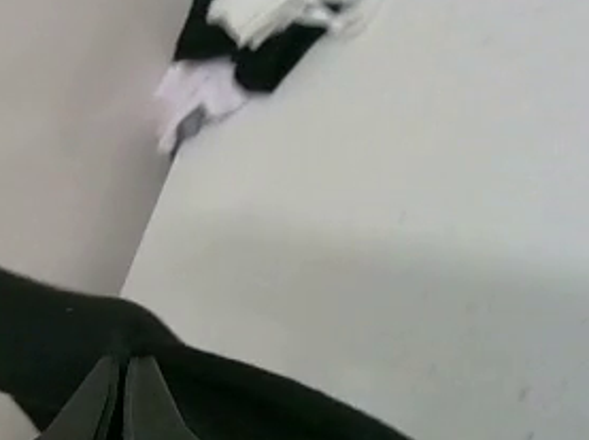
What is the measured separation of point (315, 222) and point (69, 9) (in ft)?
1.502

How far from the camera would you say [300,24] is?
86.4cm

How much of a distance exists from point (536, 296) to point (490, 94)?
180 mm

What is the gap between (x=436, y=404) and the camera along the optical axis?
547 millimetres

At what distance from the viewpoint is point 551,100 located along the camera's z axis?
603 mm

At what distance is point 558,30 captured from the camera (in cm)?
63.1

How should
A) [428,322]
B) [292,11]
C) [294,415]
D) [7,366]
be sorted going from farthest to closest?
[292,11] > [428,322] > [294,415] > [7,366]

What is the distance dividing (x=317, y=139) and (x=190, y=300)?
7.78 inches

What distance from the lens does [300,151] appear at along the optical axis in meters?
0.799

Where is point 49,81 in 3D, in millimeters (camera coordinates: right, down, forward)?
(-286, -163, 960)

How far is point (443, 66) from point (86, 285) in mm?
496

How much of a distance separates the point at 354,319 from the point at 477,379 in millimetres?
125

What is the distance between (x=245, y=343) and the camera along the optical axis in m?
0.721

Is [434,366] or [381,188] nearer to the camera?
[434,366]

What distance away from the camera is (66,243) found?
0.961 m

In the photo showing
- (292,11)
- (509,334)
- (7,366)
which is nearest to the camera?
(7,366)

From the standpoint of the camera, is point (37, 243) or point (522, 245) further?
point (37, 243)

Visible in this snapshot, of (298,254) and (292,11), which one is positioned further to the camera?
(292,11)

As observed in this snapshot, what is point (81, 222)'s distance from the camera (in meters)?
0.976

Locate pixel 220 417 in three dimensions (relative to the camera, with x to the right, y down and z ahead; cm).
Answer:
(-2.0, 5.2, 21.7)

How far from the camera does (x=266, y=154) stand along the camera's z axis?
33.00 inches

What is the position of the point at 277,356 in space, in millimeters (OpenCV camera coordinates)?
(-15, 111, 682)

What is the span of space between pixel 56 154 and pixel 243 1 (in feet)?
0.917
